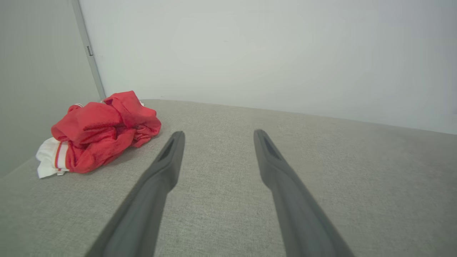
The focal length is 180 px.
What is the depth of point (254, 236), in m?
0.193
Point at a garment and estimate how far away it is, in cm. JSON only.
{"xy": [100, 127], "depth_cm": 27.0}
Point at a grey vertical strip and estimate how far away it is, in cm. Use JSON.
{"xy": [86, 38], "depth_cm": 65.7}
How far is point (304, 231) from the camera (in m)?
0.053
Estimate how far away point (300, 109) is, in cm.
67.2
